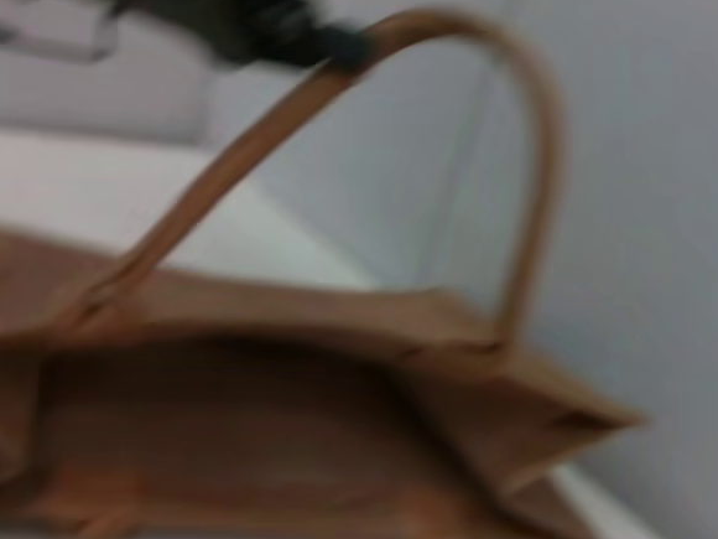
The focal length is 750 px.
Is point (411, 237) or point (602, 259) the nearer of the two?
point (602, 259)

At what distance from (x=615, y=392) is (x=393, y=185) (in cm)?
22.8

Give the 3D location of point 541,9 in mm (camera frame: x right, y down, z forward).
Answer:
(110, -156, 451)

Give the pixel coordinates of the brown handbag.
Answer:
[268, 449]

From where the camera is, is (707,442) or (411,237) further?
(411,237)

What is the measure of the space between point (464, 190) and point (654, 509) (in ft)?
0.742

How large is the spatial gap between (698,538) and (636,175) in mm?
189

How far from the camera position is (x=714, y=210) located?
1.226 ft

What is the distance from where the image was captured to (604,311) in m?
0.423

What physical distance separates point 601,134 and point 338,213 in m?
0.246

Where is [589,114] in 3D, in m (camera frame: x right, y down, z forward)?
(0.131, -0.088, 0.428)

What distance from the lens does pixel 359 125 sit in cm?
58.9

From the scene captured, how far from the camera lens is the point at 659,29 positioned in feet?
1.294

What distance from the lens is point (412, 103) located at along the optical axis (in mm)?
541

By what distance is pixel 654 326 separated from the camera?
1.311 feet

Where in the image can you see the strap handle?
(546, 141)

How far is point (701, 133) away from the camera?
378 mm

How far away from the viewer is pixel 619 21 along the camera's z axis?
41.2 centimetres
